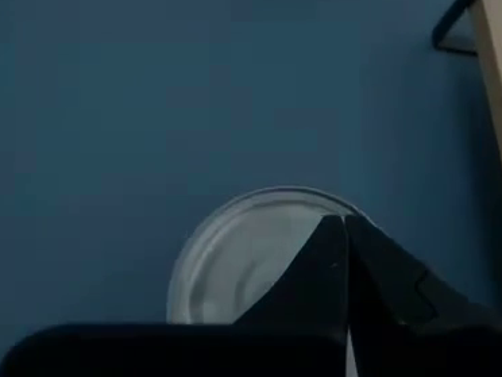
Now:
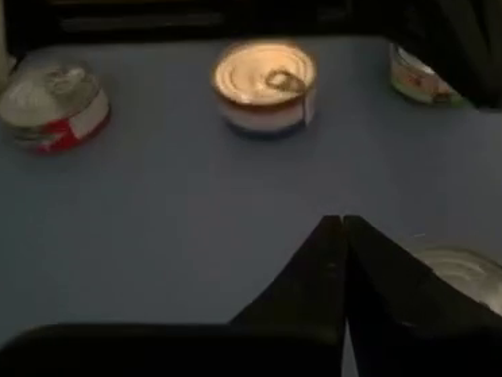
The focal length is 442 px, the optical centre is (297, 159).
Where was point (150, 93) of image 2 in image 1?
out of view
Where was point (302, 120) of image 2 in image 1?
out of view
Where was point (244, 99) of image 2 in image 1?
out of view
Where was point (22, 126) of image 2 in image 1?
out of view
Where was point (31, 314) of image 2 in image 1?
out of view
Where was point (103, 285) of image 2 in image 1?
out of view
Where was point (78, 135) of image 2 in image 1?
out of view
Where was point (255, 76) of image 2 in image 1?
out of view
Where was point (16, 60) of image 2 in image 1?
out of view
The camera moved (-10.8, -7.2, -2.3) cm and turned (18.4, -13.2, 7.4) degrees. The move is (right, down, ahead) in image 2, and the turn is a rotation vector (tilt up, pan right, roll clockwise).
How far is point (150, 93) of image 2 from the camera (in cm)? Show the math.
Match in image 1: out of view, so can't triangulate
Depth by eye ≈ 40.5 cm
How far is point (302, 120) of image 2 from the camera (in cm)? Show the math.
Match in image 1: out of view, so can't triangulate
Depth by eye ≈ 35.6 cm
